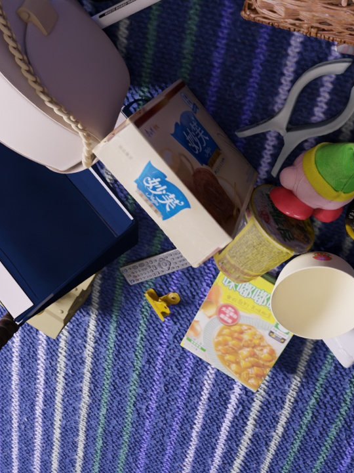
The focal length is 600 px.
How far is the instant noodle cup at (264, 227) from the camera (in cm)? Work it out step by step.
Edge pixels: (287, 215), (228, 278)
True size across the line of sight ≈ 10.8 cm
Size in pixels = √((287 - 228)² + (278 - 215)²) = 86 px
Depth = focal length × true size / size in pixels = 600 × 10.8 / 86 = 75.3 cm
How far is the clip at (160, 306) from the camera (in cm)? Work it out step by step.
Edge pixels: (145, 291), (164, 320)
True size across the line of sight ≈ 5.1 cm
Size in pixels = √((164 - 145)² + (320 - 291)²) = 35 px
Depth = focal length × true size / size in pixels = 600 × 5.1 / 35 = 87.4 cm
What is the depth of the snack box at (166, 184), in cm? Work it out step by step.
Edge pixels: (130, 115), (235, 236)
True size across the line of sight ≈ 17.4 cm
Size in pixels = √((235 - 130)² + (236 - 115)²) = 160 px
Depth = focal length × true size / size in pixels = 600 × 17.4 / 160 = 65.2 cm
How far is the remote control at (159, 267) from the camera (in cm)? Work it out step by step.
Edge pixels: (124, 277), (184, 257)
True size across the line of sight ≈ 9.0 cm
Size in pixels = √((184 - 124)² + (277 - 257)²) = 63 px
Depth = focal length × true size / size in pixels = 600 × 9.0 / 63 = 85.7 cm
